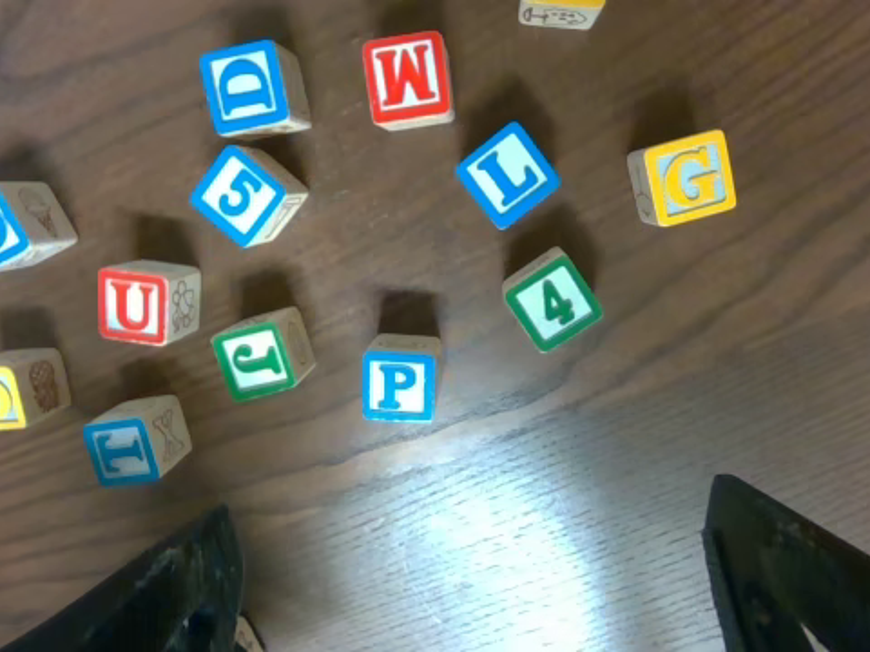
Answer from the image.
Q: Which direction should the blue cube located at <252, 80> be nudged, left or right, to bring it sideways toward the yellow-faced cube located at <11, 388> in the picture?
A: left
Q: Suppose a grasp at the current spot misses the blue cube located at <252, 80>. Seen from the camera, which side of the blue cube located at <252, 80> did the empty grasp land on, left or right?
A: right
Q: Which way, right or left, should a helper shove the yellow-faced cube located at <11, 388>, as seen by the camera, so the gap between it and the gripper shrinks?
A: right
